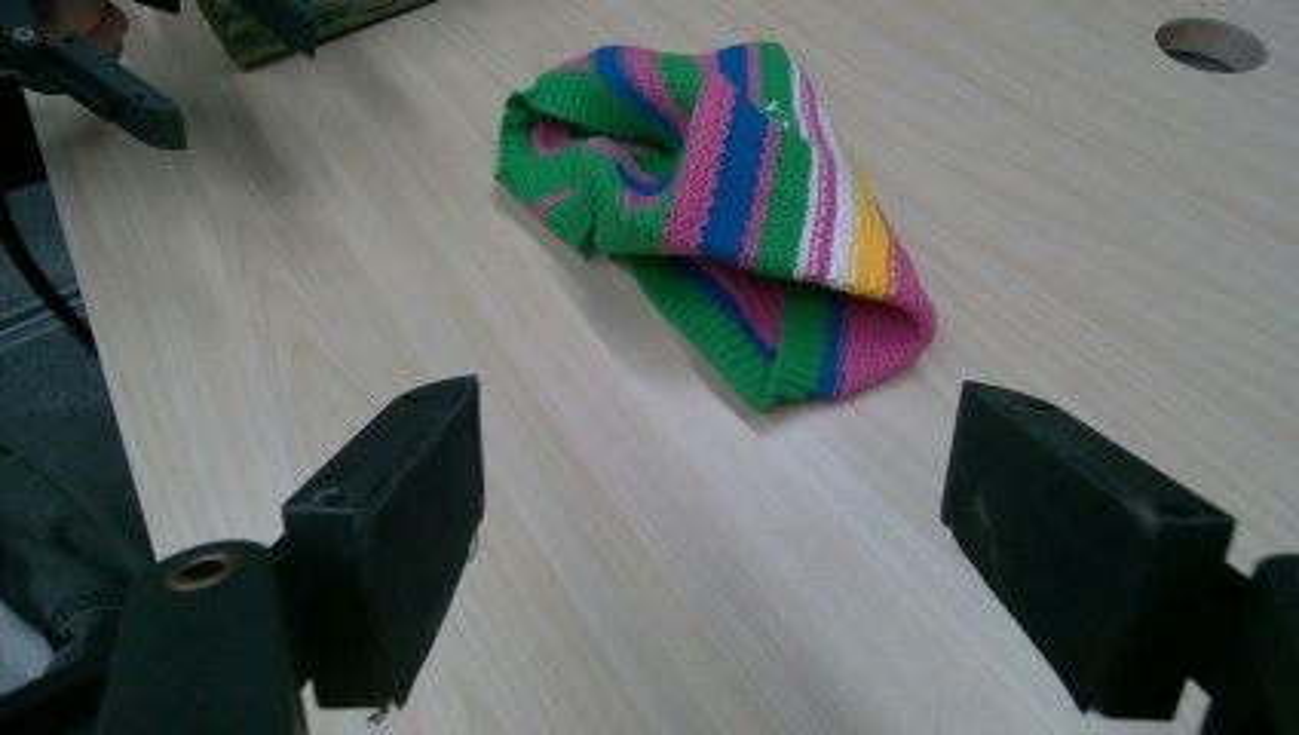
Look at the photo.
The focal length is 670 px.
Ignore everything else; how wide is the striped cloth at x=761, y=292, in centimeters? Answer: 10.6 cm wide.
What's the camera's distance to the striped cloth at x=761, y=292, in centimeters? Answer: Roughly 25.4 cm.
